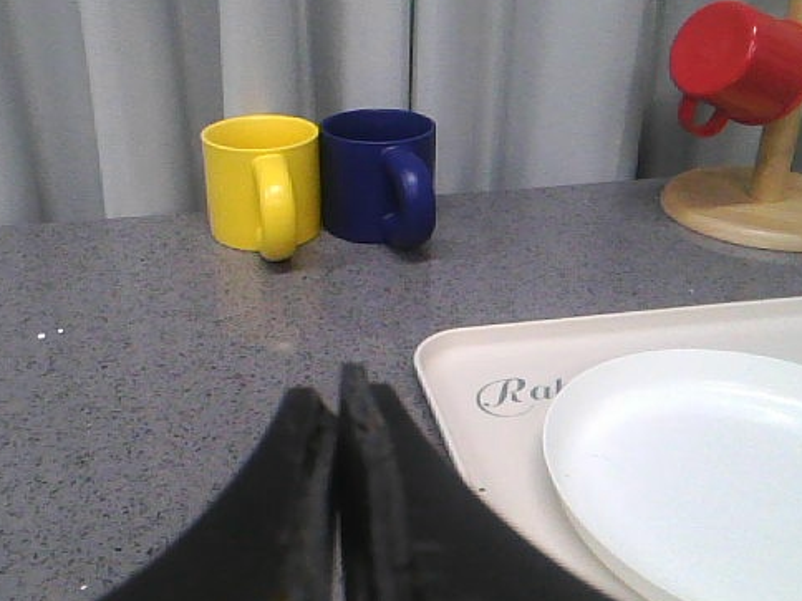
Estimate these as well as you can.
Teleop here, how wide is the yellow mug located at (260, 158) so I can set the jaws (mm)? Somewhere near 84mm.
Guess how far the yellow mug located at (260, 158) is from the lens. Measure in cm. 56.7cm.
